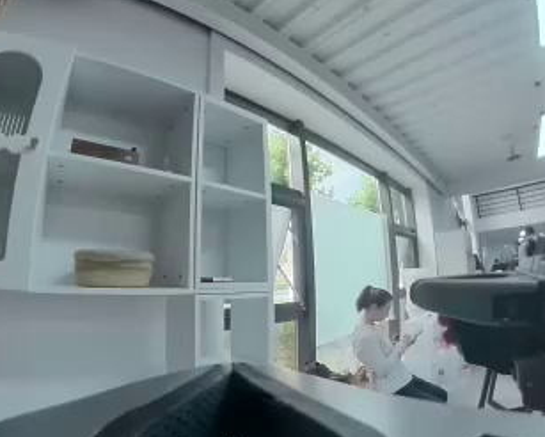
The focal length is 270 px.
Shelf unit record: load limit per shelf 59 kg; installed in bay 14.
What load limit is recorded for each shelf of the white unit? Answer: The recorded load limit is 59 kg per shelf.
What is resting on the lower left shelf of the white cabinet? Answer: It is a round, cream-coloured container that looks like a soft or woven basket.
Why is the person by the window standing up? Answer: The person by the window is actually sitting, not standing.
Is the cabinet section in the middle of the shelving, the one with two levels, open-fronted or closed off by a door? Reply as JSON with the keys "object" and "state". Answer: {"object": "middle cabinet section", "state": "open-fronted"}
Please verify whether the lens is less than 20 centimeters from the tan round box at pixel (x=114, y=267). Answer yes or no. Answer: No
